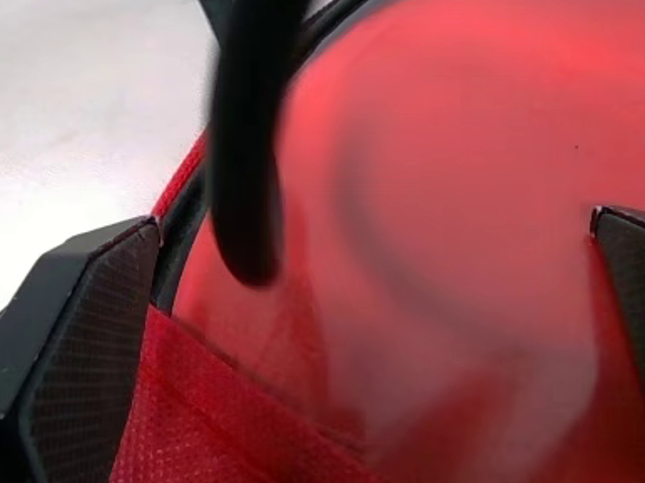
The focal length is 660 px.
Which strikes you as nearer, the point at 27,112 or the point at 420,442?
the point at 420,442

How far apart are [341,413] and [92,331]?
3.8cm

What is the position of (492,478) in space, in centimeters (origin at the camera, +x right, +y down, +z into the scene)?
(2.3, 3.3, 9.5)

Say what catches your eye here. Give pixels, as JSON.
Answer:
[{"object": "table tennis paddle", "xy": [480, 161]}]

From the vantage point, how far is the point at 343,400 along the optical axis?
96mm

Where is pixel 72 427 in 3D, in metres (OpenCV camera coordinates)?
(-0.026, 0.019, 0.070)

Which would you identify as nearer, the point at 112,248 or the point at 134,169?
the point at 112,248

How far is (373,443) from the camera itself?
9.5 cm

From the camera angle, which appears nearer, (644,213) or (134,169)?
(644,213)

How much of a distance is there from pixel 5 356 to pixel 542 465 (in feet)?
0.23

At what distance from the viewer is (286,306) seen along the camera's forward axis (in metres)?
0.10

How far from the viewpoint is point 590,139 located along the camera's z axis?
0.11 meters

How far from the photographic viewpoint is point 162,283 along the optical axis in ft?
0.36

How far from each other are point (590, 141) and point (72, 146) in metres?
0.12

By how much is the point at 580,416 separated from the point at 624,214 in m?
0.03

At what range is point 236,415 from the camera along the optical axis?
93 millimetres

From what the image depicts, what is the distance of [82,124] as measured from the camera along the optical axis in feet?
0.53

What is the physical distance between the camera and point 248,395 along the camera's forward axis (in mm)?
94
